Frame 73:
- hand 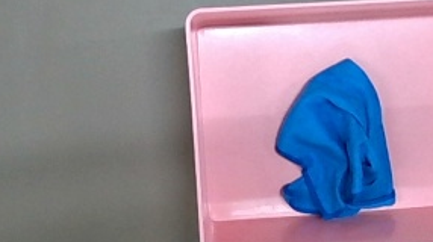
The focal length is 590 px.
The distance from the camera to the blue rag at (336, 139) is 0.621 m.
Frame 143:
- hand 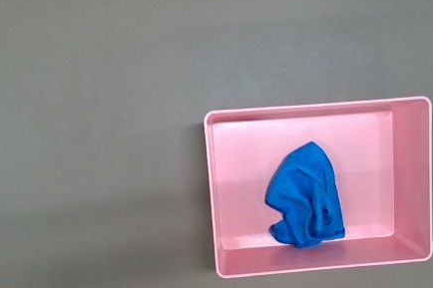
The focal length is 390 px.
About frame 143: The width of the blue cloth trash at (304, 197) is 0.116 m.
